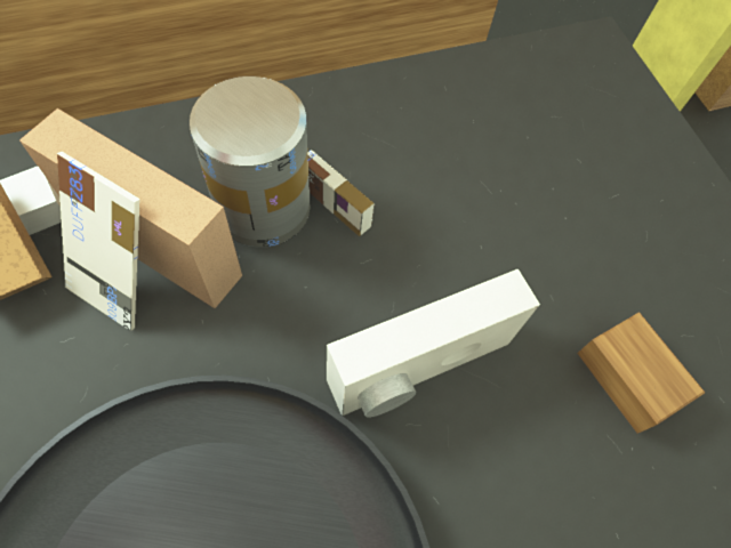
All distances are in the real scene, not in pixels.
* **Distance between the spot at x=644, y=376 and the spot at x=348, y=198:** 240 millimetres
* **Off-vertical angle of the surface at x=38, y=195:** 90°
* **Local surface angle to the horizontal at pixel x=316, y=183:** 89°
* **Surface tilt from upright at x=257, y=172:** 0°
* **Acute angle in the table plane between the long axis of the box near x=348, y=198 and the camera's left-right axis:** 44°
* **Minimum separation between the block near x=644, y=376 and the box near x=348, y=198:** 183 millimetres
